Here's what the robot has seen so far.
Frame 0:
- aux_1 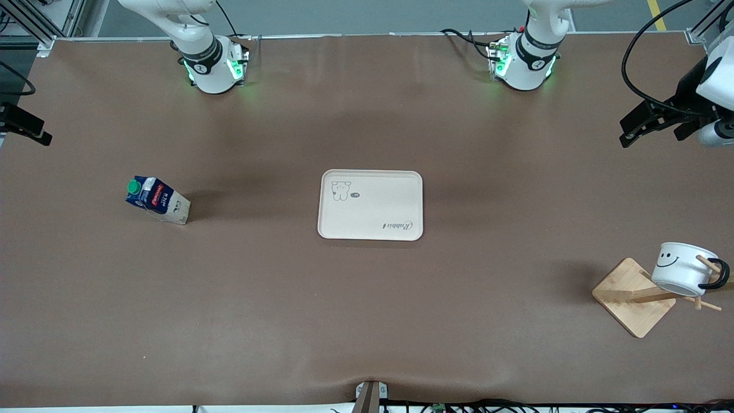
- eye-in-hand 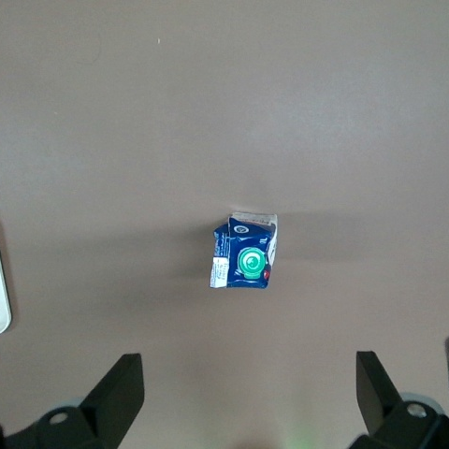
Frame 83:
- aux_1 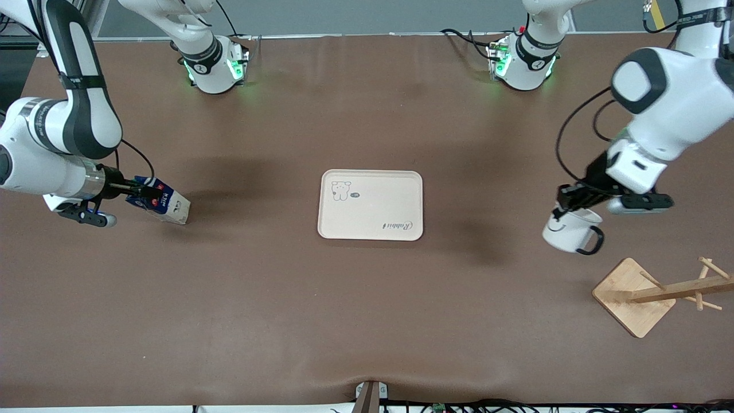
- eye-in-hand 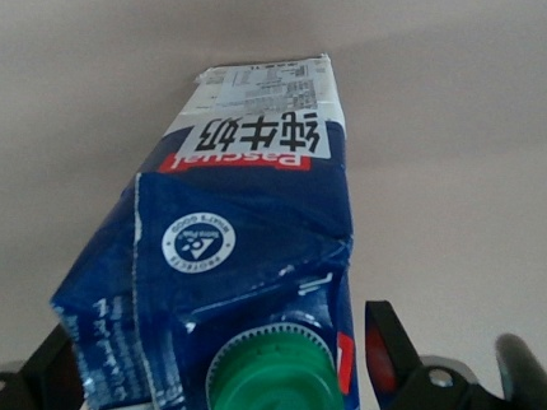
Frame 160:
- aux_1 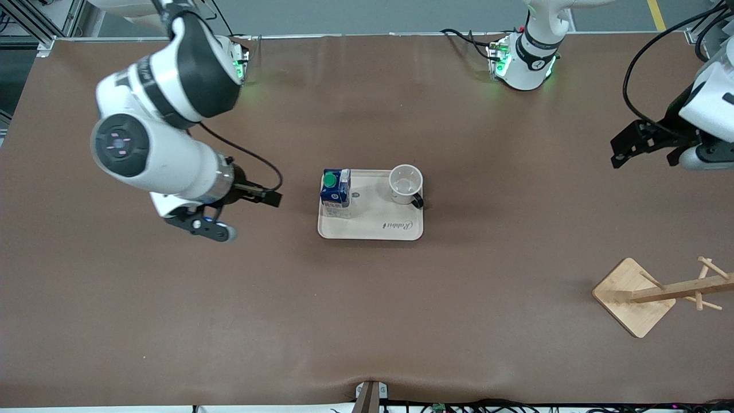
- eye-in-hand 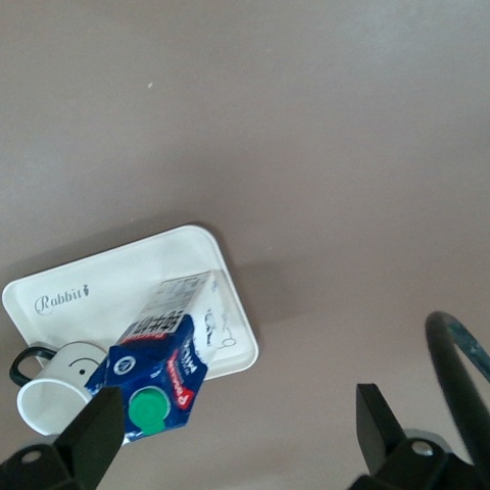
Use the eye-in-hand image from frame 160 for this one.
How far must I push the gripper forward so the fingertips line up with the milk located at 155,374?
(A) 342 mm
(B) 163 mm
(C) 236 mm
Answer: (B)
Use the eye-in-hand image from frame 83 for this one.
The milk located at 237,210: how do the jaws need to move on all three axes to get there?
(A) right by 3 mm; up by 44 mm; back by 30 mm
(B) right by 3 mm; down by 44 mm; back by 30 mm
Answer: (A)
